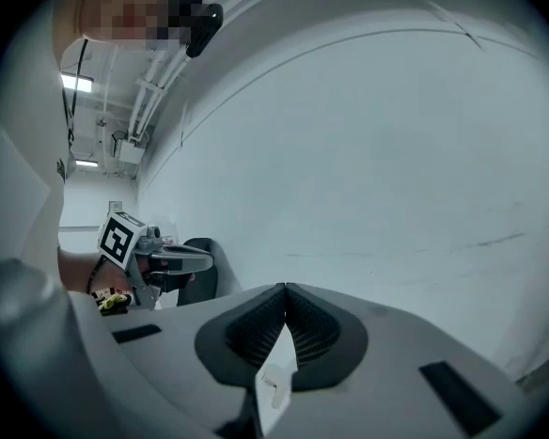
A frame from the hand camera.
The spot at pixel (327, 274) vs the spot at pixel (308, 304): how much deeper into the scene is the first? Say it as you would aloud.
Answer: forty-one centimetres
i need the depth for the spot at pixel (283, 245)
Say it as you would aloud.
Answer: fifty-nine centimetres
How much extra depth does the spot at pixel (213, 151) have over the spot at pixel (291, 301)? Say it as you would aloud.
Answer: seventy-eight centimetres
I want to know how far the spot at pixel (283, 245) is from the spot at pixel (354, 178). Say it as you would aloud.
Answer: thirty-eight centimetres
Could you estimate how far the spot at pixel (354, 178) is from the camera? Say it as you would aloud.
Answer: forty-two centimetres
